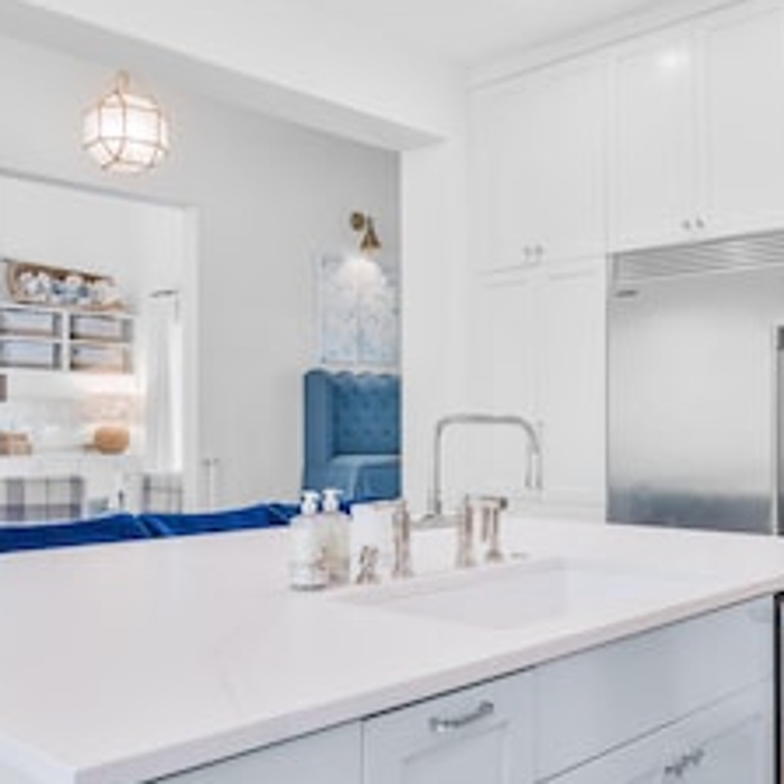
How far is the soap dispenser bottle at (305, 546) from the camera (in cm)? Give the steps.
Edges: (305, 491), (309, 590)
Real size ≈ 17.3 cm
Size in the image = √((309 - 305)² + (590 - 491)²) = 99 px
Focal length ≈ 1010 px
Distance from the camera = focal length · real size / size in the image = 1010 · 17.3 / 99 = 176.5 cm
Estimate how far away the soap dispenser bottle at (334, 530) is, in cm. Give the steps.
Edges: (335, 486), (338, 584)
Real size ≈ 17.6 cm
Size in the image = √((338 - 335)² + (584 - 486)²) = 98 px
Distance from the camera = focal length · real size / size in the image = 1010 · 17.6 / 98 = 181.4 cm
